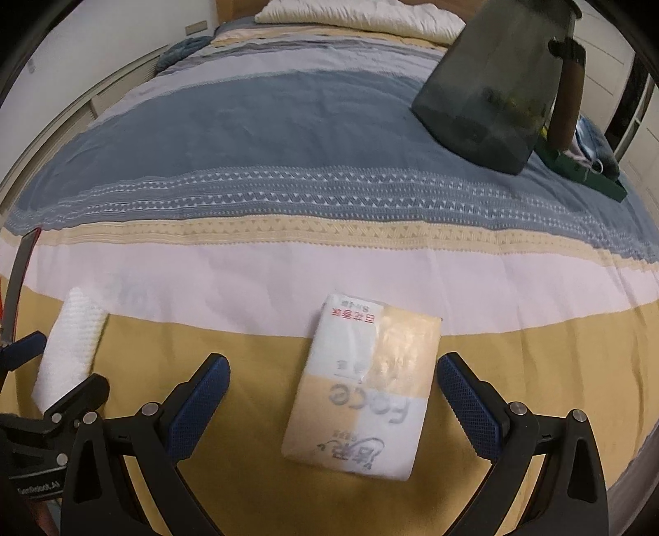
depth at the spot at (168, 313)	14.2 cm
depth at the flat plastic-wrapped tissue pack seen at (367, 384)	11.0 cm
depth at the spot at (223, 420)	11.5 cm
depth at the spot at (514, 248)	15.5 cm
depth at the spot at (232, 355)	13.2 cm
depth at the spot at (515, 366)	11.9 cm
